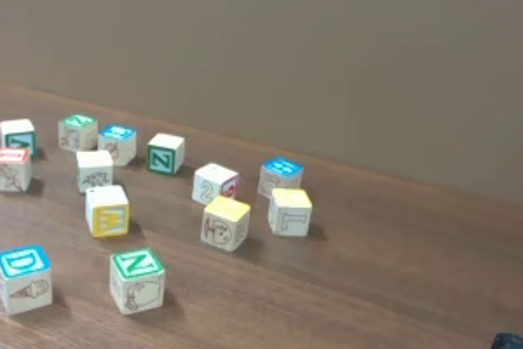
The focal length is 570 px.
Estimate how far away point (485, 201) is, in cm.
57.9
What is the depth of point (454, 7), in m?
0.54
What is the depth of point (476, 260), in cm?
47.5
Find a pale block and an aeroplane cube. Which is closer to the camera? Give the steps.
Pale block: pixel (21, 264), depth: about 37.0 cm
Aeroplane cube: pixel (107, 203), depth: about 45.1 cm
Compare the depths: 37.0 < 45.1
Closer: pale block
